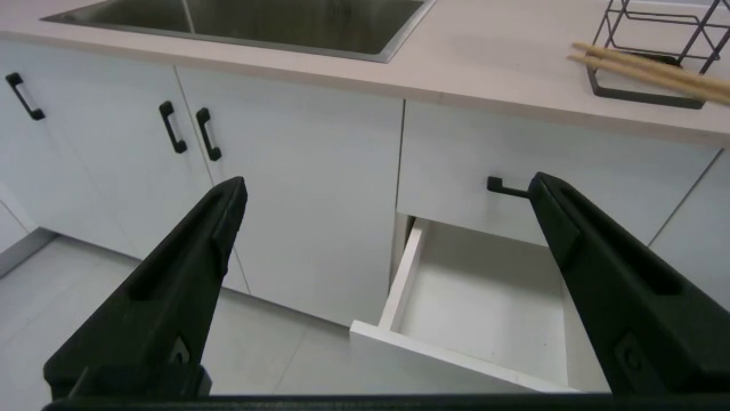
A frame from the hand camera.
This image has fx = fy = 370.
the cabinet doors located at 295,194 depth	690 mm
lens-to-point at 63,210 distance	1020 mm
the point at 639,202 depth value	499 mm
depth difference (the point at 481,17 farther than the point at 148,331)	665 mm
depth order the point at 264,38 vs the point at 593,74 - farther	the point at 264,38
